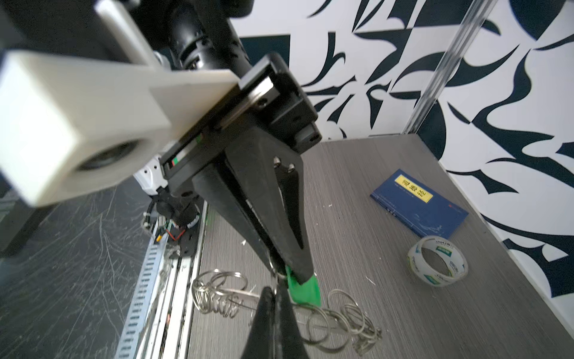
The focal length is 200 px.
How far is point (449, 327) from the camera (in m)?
0.381
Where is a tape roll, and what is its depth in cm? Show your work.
Position in the image: (435, 243)
Edges: (421, 279), (454, 245)
Size in the image = sqrt((454 - 421)**2 + (279 - 245)**2) = 47 px
Physical size ~ 10.0 cm
Depth = focal length * physical size / size in the image = 200 * 10.0 / 47 = 42.6 cm
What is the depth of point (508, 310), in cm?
39.5
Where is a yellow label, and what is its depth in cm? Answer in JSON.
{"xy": [421, 193], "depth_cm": 54.1}
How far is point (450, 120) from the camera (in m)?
0.614
